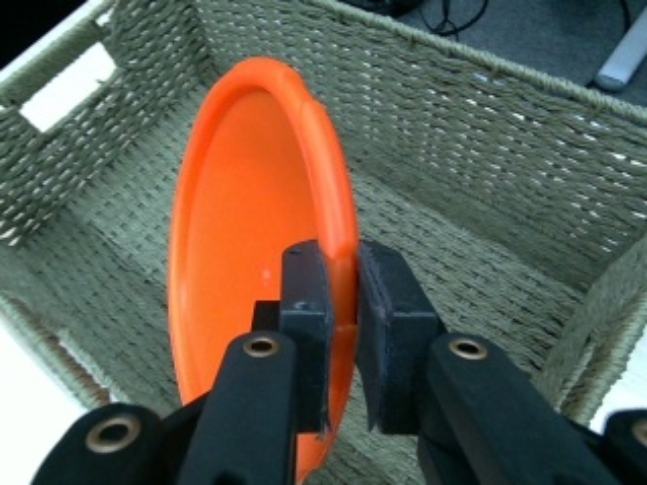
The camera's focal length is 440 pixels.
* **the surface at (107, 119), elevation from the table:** 4 centimeters.
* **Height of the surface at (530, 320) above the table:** 0 centimeters.
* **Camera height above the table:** 30 centimeters.
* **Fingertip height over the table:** 20 centimeters.
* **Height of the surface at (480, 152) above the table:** 5 centimeters.
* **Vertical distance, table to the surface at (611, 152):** 9 centimeters.
